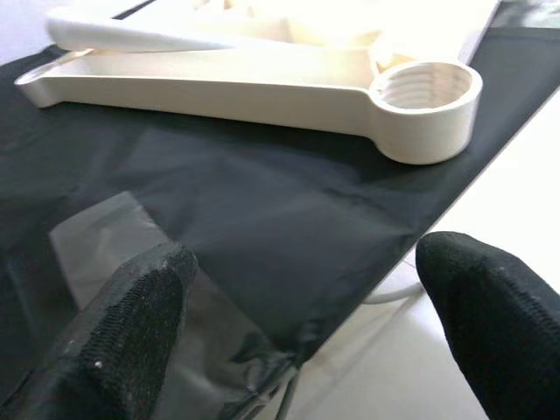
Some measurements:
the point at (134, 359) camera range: 6.6 cm.
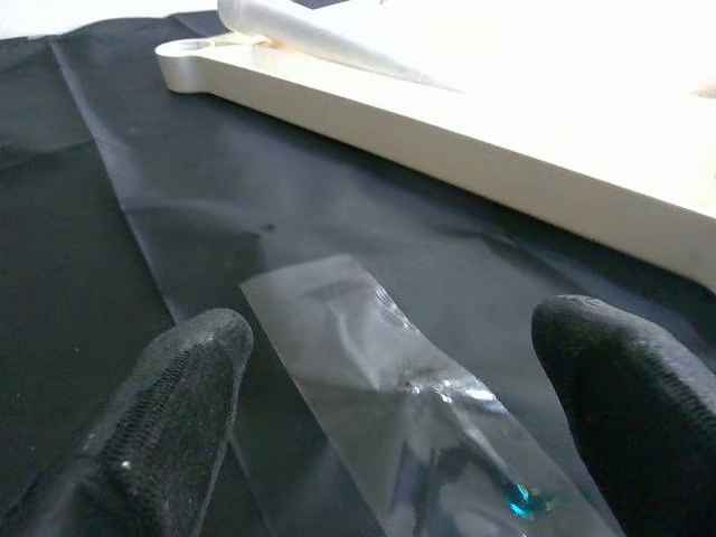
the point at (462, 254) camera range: 18.9 cm.
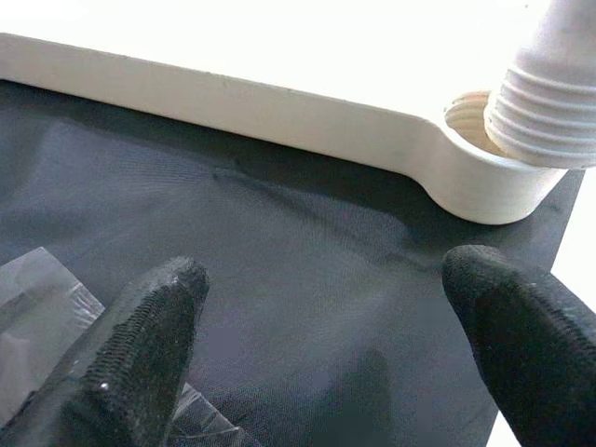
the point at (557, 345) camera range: 6.3 cm.
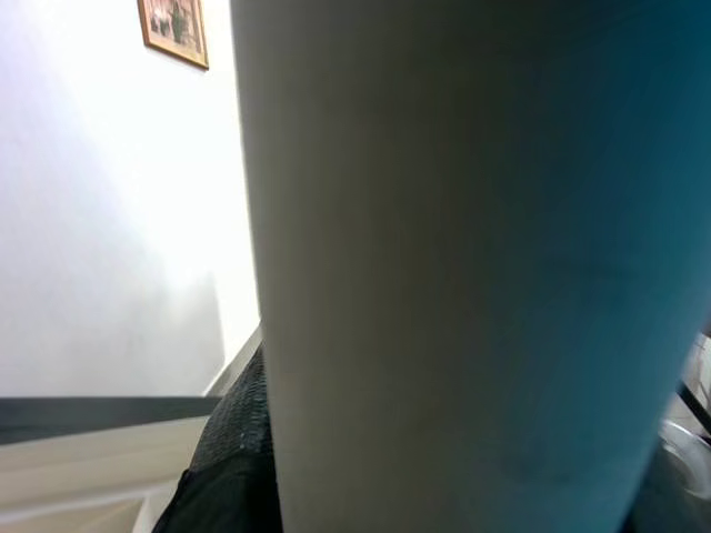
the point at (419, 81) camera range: 5.2 cm.
